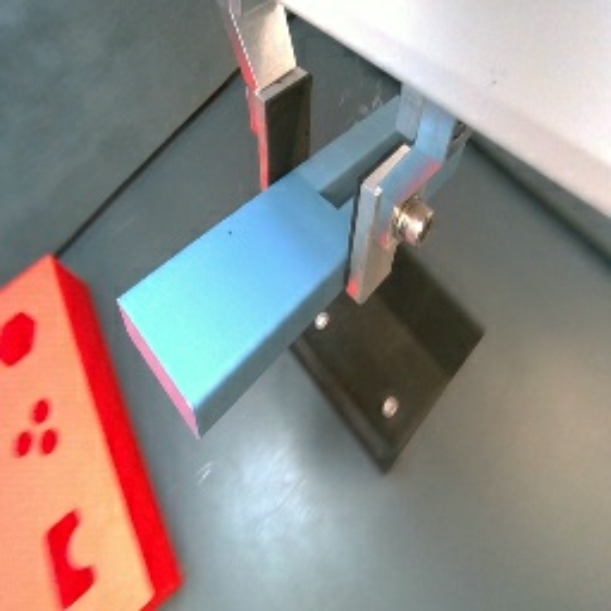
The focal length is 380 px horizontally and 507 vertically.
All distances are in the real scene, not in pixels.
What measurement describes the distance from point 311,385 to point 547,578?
192 mm

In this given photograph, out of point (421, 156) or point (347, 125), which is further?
point (347, 125)

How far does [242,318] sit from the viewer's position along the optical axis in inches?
4.57

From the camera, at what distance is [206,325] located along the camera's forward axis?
112mm

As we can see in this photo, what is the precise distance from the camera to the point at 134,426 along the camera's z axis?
32.1cm

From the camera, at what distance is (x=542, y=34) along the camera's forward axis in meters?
0.057

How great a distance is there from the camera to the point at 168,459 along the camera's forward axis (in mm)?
309

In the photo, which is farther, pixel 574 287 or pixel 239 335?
pixel 574 287

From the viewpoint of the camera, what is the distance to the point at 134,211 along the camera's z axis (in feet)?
1.257

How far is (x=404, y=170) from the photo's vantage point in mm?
111

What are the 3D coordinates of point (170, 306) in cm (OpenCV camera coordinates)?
(-3.9, 0.0, 11.4)

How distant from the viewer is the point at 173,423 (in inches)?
12.49

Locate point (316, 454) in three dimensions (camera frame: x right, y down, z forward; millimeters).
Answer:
(14, 87, 295)

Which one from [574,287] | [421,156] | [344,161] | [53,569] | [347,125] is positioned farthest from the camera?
[347,125]

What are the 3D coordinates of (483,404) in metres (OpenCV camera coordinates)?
(0.144, 0.056, 0.289)

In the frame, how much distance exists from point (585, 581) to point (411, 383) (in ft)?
0.481

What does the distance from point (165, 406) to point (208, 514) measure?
7.8 cm

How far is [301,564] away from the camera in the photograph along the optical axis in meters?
0.275

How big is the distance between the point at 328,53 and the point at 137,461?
360 mm

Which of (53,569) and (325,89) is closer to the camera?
(53,569)

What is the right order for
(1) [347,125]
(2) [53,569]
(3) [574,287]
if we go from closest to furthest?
(2) [53,569] → (3) [574,287] → (1) [347,125]

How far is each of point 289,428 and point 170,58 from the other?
0.301 meters
